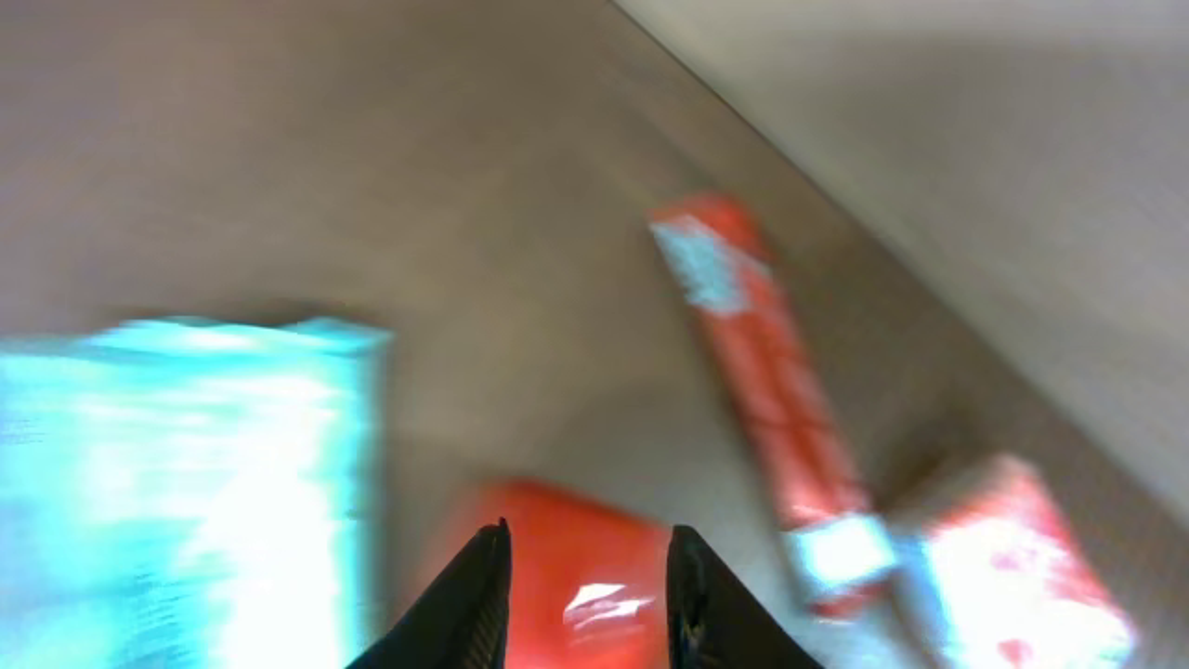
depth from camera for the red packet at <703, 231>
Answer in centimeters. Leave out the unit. 23.9
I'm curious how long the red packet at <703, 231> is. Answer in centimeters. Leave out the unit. 16.6
